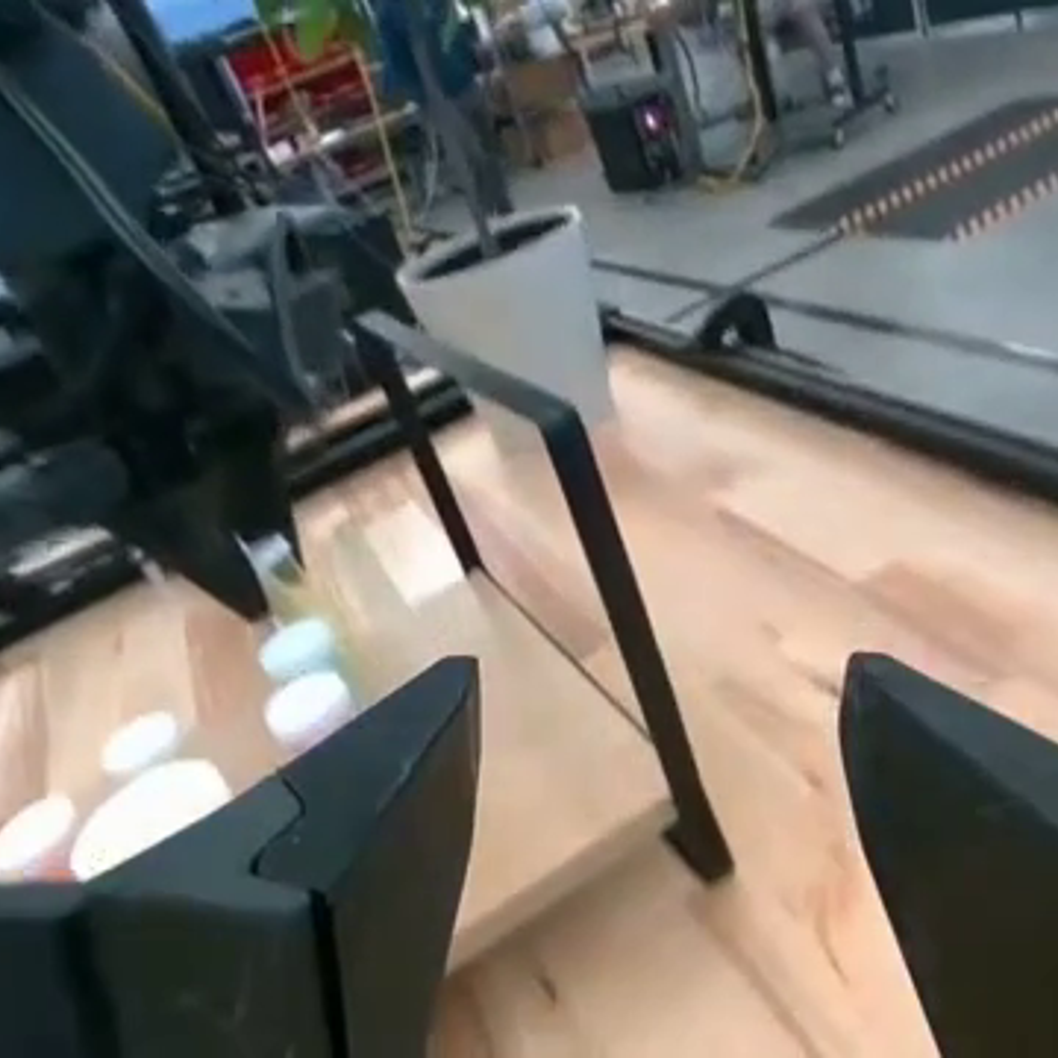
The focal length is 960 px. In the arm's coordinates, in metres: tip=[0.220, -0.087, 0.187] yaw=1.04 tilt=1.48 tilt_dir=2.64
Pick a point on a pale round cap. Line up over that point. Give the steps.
Pale round cap: at (142, 745)
Spot straight below the gripper: below the picture
Gap right in the picture ≈ -0.186 m
Gap up in the picture ≈ 0.160 m
Picture right, in the arm's axes = (cos(yaw), sin(yaw)) = (cos(1.04), sin(1.04)) = (0.506, 0.862)
Picture up, in the arm's axes = (-sin(yaw), cos(yaw)) = (-0.862, 0.506)
Move = gap right * picture right + gap up * picture up = -0.186 * (0.506, 0.862) + 0.160 * (-0.862, 0.506) = (-0.232, -0.079) m
Goal = tip + move = (0.220, -0.087) + (-0.232, -0.079) = (-0.012, -0.166) m
Distance to move = sqrt((-0.232)^2 + (-0.079)^2) = 0.245 m
Already lined up (within 0.02 m)? 0.245 >= 0.02, so no
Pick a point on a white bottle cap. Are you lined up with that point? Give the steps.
White bottle cap: at (312, 706)
Spot straight below the gripper: below the picture
Gap right in the picture ≈ -0.125 m
Gap up in the picture ≈ 0.158 m
Picture right, in the arm's axes = (cos(yaw), sin(yaw)) = (cos(1.04), sin(1.04)) = (0.506, 0.862)
Picture up, in the arm's axes = (-sin(yaw), cos(yaw)) = (-0.862, 0.506)
Move = gap right * picture right + gap up * picture up = -0.125 * (0.506, 0.862) + 0.158 * (-0.862, 0.506) = (-0.199, -0.028) m
Goal = tip + move = (0.220, -0.087) + (-0.199, -0.028) = (0.021, -0.115) m
Distance to move = sqrt((-0.199)^2 + (-0.028)^2) = 0.201 m
Lined up (within 0.02 m)? 0.201 >= 0.02, so no
